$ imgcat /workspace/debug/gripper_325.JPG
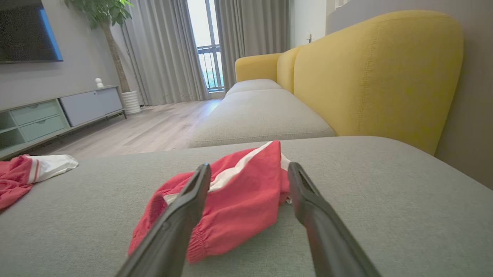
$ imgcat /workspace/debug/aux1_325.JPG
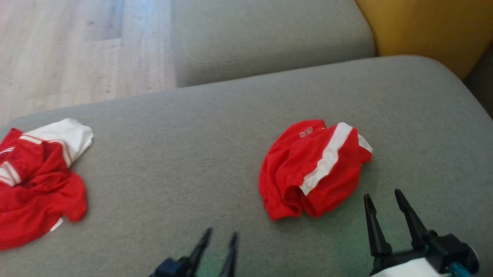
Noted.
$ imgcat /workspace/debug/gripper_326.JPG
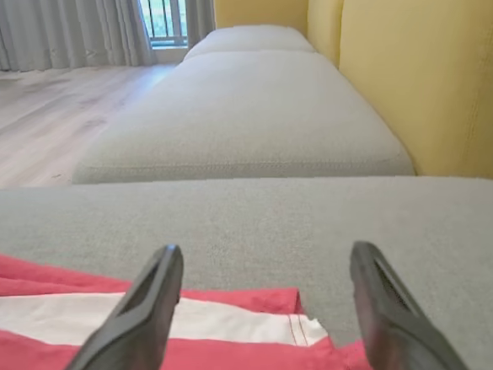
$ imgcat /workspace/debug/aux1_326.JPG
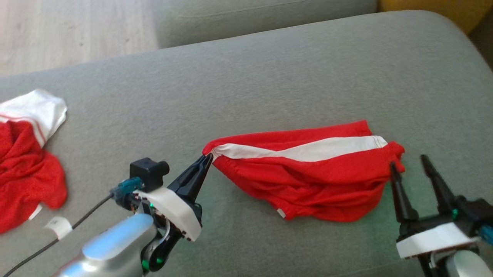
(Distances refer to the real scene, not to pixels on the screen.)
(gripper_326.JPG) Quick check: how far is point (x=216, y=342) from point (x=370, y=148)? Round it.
0.5 meters
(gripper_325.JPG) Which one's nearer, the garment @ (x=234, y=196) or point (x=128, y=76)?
The garment @ (x=234, y=196), by the look of it.
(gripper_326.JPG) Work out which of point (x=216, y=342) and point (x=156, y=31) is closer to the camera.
Should be point (x=216, y=342).
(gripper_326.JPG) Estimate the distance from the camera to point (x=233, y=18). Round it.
Roughly 2.8 meters from the viewpoint.
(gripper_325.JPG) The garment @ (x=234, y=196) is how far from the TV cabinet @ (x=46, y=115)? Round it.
approx 2.5 meters
